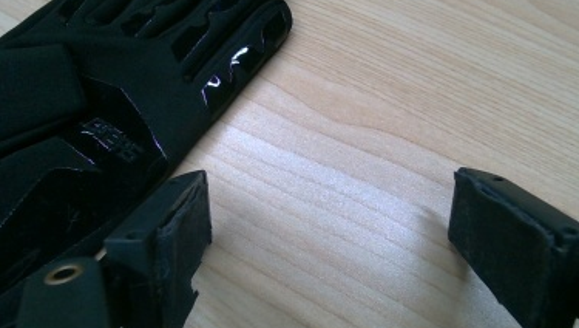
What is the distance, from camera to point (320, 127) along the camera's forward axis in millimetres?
130

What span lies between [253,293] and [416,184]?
0.067 m

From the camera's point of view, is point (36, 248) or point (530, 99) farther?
point (530, 99)

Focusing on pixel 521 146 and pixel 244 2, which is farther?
pixel 244 2

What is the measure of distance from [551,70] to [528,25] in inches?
1.12

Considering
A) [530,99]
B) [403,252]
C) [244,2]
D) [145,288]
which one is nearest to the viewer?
[145,288]

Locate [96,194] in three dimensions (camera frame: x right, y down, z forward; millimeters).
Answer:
(-66, 10, 117)

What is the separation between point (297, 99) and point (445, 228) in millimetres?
73

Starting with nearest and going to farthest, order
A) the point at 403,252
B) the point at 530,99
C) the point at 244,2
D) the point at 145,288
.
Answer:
the point at 145,288
the point at 403,252
the point at 530,99
the point at 244,2

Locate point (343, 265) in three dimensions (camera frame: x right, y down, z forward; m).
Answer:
(0.018, 0.033, 0.107)

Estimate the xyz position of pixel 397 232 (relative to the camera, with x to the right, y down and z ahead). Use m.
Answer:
(0.036, 0.023, 0.111)

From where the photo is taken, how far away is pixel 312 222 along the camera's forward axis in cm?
11.4

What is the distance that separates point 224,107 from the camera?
0.138 metres

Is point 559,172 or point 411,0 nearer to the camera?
point 559,172

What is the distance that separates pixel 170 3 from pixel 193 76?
0.043m

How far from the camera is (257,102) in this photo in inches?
5.30

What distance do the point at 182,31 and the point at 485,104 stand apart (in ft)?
0.428

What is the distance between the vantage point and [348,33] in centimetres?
15.2

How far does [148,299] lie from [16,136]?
0.095 meters

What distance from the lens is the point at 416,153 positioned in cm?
12.3

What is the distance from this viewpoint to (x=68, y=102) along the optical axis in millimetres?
127

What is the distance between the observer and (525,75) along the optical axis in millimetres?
138

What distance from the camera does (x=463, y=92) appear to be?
0.442ft
